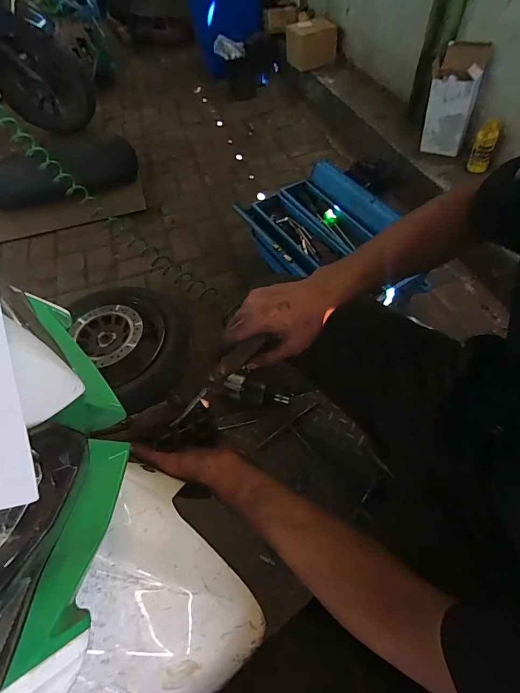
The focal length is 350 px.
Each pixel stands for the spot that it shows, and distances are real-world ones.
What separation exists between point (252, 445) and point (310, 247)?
1.861 feet

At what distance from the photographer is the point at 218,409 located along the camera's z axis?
35.17 inches

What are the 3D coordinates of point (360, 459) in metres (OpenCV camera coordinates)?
(0.238, 0.267, 0.830)

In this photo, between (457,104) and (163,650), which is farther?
(457,104)

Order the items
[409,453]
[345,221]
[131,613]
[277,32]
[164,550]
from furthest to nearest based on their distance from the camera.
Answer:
[277,32] > [345,221] > [409,453] > [164,550] > [131,613]

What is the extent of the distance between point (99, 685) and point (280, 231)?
0.994 m

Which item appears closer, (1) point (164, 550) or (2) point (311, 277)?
(1) point (164, 550)

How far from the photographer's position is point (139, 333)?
95.9 cm

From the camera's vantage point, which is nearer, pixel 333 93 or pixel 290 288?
pixel 290 288

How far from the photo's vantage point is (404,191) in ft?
4.167

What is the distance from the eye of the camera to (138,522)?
36.6 centimetres

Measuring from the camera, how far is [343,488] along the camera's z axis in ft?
2.566

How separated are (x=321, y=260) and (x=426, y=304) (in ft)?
1.143

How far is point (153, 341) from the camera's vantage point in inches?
39.65

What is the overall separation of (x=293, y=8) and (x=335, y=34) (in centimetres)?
33.2

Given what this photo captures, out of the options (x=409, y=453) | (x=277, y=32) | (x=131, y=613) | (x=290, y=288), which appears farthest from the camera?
(x=277, y=32)

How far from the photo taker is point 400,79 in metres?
1.529

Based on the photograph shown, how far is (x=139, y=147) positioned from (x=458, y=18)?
4.256ft

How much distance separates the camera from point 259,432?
0.901m

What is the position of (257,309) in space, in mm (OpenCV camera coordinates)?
(-3, -45, 426)

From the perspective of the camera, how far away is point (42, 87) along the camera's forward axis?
65.61 inches

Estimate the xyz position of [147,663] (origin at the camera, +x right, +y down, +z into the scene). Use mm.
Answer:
(-103, 292, 324)

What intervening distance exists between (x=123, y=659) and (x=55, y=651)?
167 millimetres
